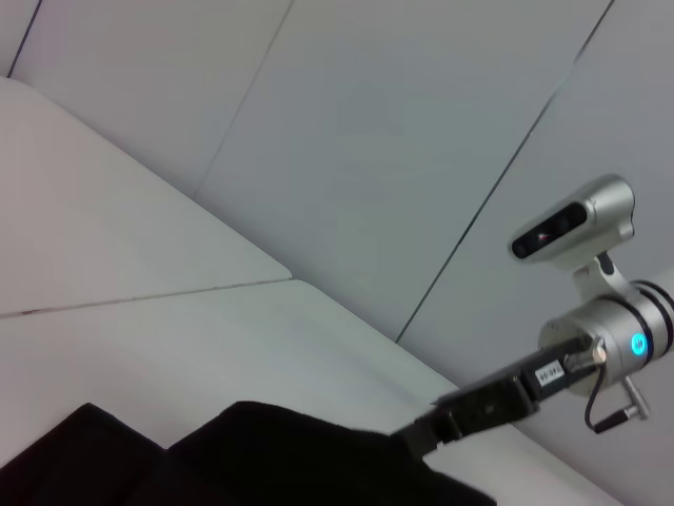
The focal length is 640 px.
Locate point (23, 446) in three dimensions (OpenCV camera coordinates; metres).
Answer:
(-0.165, 0.102, 0.349)

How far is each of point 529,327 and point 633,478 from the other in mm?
215

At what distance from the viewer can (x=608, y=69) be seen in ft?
2.559

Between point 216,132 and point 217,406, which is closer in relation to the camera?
point 217,406

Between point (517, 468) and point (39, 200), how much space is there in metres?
0.576

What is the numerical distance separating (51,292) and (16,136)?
37.8 centimetres

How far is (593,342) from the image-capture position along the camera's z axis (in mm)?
463

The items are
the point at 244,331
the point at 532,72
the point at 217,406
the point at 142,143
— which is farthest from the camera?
the point at 142,143

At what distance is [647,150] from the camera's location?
77.1 centimetres

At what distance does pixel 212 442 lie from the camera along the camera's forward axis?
42.1 cm

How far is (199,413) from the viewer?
18.35 inches

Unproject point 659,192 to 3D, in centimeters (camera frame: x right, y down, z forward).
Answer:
(39.1, -7.6, 76.9)

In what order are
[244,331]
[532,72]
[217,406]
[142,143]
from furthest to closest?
[142,143] > [532,72] > [244,331] > [217,406]

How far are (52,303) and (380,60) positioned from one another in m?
0.560

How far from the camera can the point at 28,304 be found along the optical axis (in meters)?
0.479

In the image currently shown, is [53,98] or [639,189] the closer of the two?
[639,189]

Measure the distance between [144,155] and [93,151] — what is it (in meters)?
0.103

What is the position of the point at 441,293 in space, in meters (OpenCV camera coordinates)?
(0.151, 0.050, 0.868)

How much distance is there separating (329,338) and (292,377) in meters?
0.152

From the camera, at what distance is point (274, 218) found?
949mm

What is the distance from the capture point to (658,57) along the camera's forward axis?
0.760 metres

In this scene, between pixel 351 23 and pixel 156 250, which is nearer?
pixel 156 250

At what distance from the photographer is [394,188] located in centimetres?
88.1
